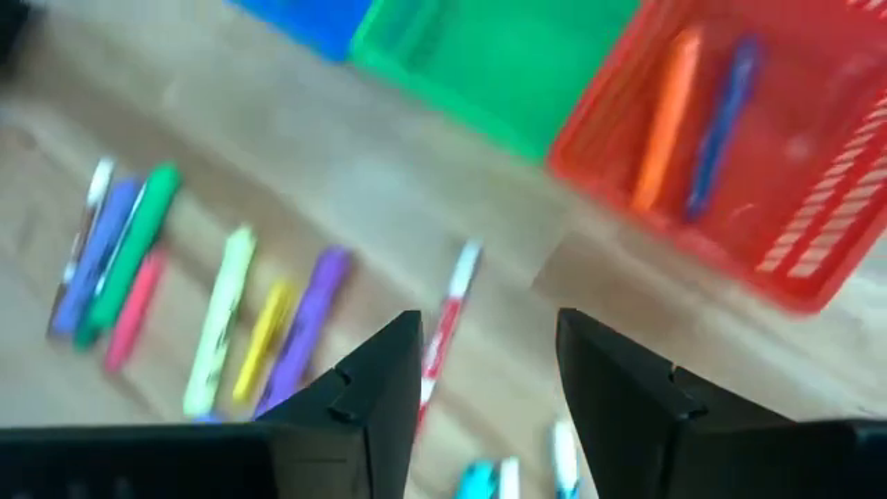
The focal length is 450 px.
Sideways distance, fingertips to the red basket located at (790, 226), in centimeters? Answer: right 14.1
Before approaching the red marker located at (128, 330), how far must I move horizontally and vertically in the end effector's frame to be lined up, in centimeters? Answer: left 24.0, then down 10.8
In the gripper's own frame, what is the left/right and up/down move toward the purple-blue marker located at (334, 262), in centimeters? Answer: left 7.9, then down 4.3
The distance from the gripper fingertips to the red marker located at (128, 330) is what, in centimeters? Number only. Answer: 32.0
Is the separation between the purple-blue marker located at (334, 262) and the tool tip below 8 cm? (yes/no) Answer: no
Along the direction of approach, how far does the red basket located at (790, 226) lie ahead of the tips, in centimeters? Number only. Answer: 9.6
